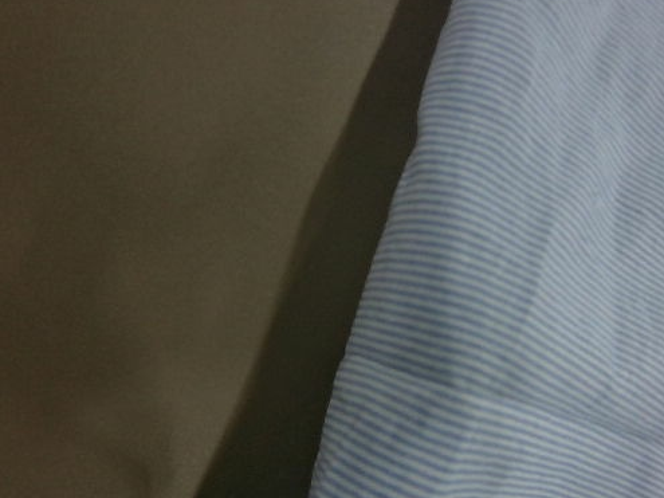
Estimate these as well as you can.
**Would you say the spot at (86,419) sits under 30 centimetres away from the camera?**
Yep

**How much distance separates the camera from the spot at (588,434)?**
16.6 centimetres or so.

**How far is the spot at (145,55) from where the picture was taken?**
Roughly 14.2 centimetres.

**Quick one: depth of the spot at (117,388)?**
It's about 14.3 centimetres away.

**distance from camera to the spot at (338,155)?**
Approximately 15.6 centimetres.

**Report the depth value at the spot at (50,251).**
It's about 13.8 centimetres away.

